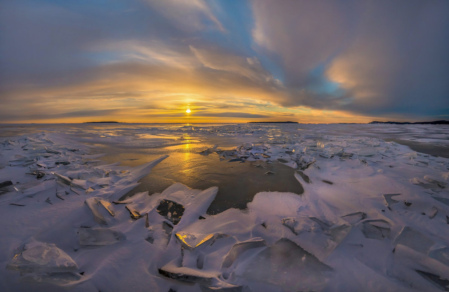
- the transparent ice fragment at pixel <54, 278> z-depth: 109.2 cm.
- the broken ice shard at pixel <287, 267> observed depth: 121.5 cm.
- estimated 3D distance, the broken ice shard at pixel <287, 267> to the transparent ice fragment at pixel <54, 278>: 140.6 cm.
